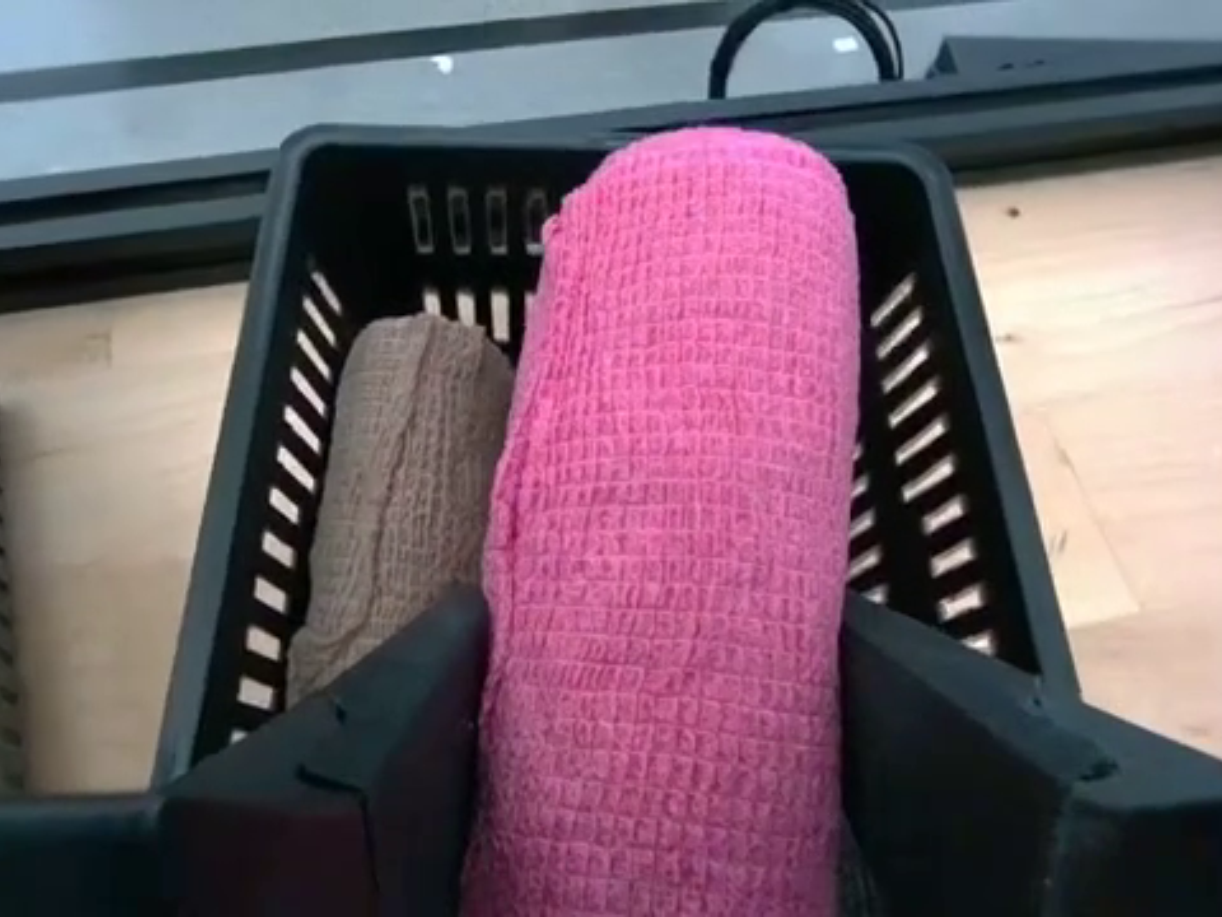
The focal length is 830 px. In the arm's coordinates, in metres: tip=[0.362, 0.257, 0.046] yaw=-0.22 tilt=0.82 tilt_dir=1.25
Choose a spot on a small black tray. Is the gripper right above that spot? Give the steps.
Small black tray: pixel (255, 485)
Where the gripper would land: (648, 613)
Error right in the picture ~ -0.053 m
Error up in the picture ~ 0.015 m
Picture right, in the arm's axes = (cos(yaw), sin(yaw)) = (cos(-0.22), sin(-0.22)) = (0.976, -0.218)
Picture up, in the arm's axes = (-sin(yaw), cos(yaw)) = (0.218, 0.976)
Move = error right * picture right + error up * picture up = -0.053 * (0.976, -0.218) + 0.015 * (0.218, 0.976) = (-0.048, 0.026) m
Goal = tip + move = (0.362, 0.257) + (-0.048, 0.026) = (0.314, 0.283) m
Distance to move = sqrt((-0.048)**2 + 0.026**2) = 0.055 m
Lined up (within 0.02 m)? 0.055 >= 0.02, so no
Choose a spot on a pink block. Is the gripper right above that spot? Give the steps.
Pink block: pixel (681, 436)
Where the gripper would land: (648, 613)
Error right in the picture ~ -0.002 m
Error up in the picture ~ 0.012 m
Picture right, in the arm's axes = (cos(yaw), sin(yaw)) = (cos(-0.22), sin(-0.22)) = (0.976, -0.218)
Picture up, in the arm's axes = (-sin(yaw), cos(yaw)) = (0.218, 0.976)
Move = error right * picture right + error up * picture up = -0.002 * (0.976, -0.218) + 0.012 * (0.218, 0.976) = (0.001, 0.012) m
Goal = tip + move = (0.362, 0.257) + (0.001, 0.012) = (0.363, 0.269) m
Distance to move = sqrt(0.001**2 + 0.012**2) = 0.012 m
Lined up (within 0.02 m)? 0.012 < 0.02, so yes
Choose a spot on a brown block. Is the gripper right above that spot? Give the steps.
Brown block: pixel (398, 510)
Where the gripper would land: (648, 613)
Error right in the picture ~ -0.035 m
Error up in the picture ~ 0.015 m
Picture right, in the arm's axes = (cos(yaw), sin(yaw)) = (cos(-0.22), sin(-0.22)) = (0.976, -0.218)
Picture up, in the arm's axes = (-sin(yaw), cos(yaw)) = (0.218, 0.976)
Move = error right * picture right + error up * picture up = -0.035 * (0.976, -0.218) + 0.015 * (0.218, 0.976) = (-0.031, 0.022) m
Goal = tip + move = (0.362, 0.257) + (-0.031, 0.022) = (0.331, 0.279) m
Distance to move = sqrt((-0.031)**2 + 0.022**2) = 0.038 m
Lined up (within 0.02 m)? 0.038 >= 0.02, so no
